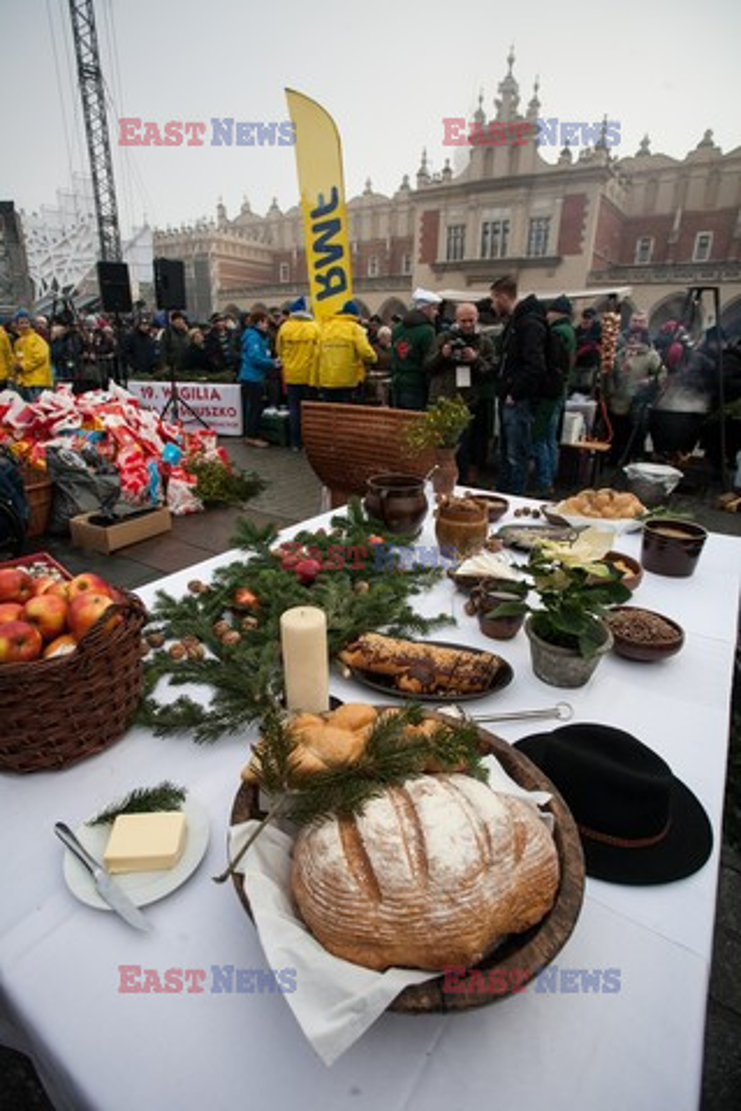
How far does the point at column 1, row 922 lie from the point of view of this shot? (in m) I'd estimate 0.88 metres.
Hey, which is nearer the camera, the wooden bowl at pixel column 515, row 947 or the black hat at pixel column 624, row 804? I'd say the wooden bowl.
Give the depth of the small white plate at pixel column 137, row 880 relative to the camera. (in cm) I'd estimate 92 centimetres.
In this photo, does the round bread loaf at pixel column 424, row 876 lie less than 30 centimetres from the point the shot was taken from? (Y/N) N.
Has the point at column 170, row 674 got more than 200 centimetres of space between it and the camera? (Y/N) N.
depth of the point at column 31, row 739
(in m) I'd estimate 1.06 metres.
